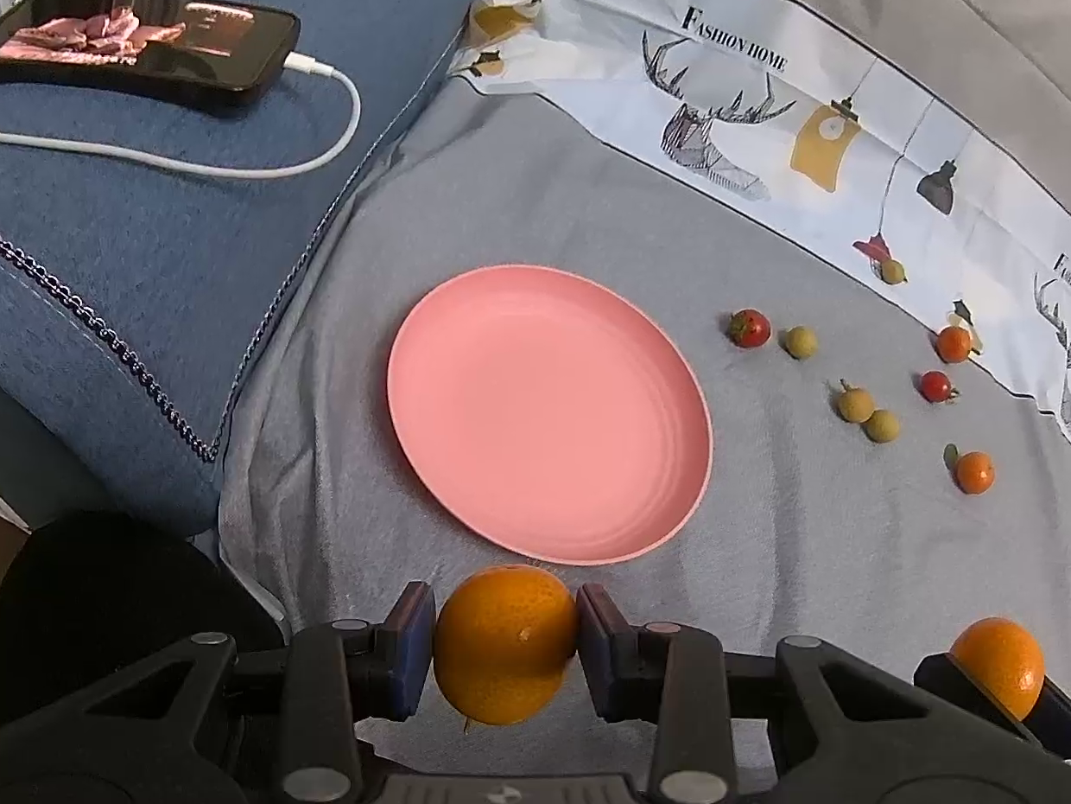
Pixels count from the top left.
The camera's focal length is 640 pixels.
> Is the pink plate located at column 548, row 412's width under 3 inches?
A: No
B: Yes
A
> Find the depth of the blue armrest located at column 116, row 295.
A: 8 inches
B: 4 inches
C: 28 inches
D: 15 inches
A
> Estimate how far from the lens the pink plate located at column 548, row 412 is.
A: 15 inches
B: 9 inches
A
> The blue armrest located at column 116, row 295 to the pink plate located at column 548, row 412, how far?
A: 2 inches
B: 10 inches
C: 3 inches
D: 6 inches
B
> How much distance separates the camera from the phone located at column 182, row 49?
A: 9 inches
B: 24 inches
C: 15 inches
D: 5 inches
A
